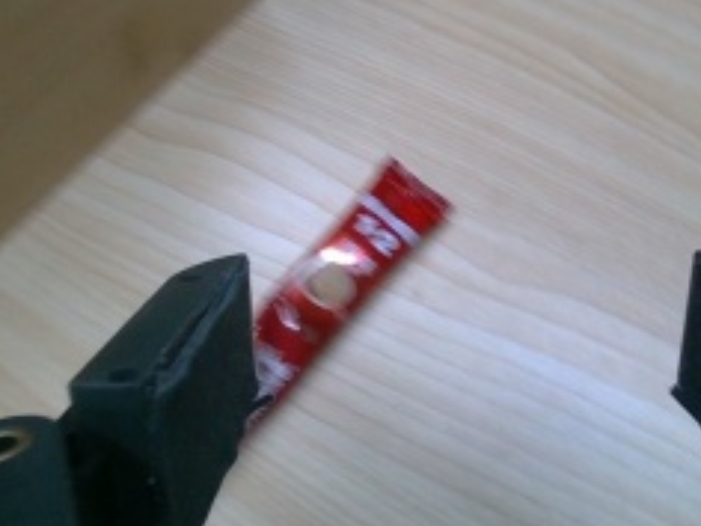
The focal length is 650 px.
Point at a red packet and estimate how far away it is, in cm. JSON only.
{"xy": [331, 283], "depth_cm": 18.8}
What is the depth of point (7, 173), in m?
0.19
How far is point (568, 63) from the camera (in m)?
0.26
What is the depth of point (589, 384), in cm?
19.1
